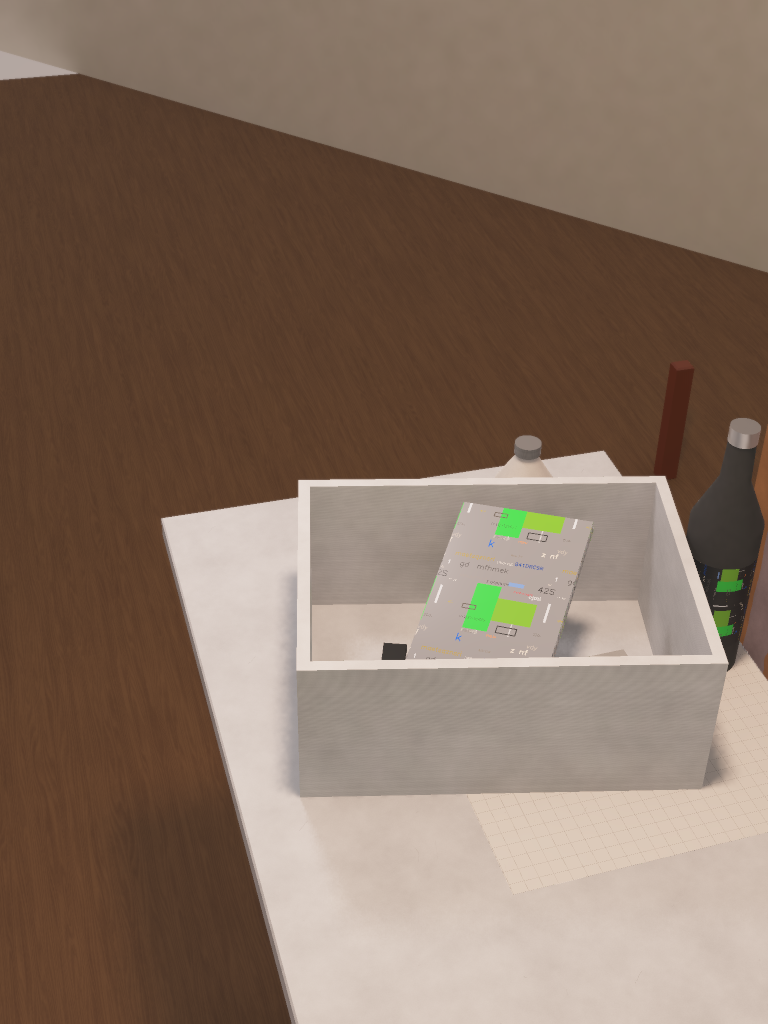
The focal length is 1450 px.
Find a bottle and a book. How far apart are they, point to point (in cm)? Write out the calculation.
Bottle: at (729, 535), depth ≈ 146.7 cm
Book: at (502, 585), depth ≈ 148.2 cm
Offset in the image plane ≈ 23.4 cm
Depth offset = 148.2 - 146.7 = 1.5 cm
Straight-line distance = √(offset in the image plane² + depth offset²) = √(23.4² + 1.5²) = 23.4 cm
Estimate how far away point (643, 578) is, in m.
1.645
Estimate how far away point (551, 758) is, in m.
1.413
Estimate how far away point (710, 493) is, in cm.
147.6
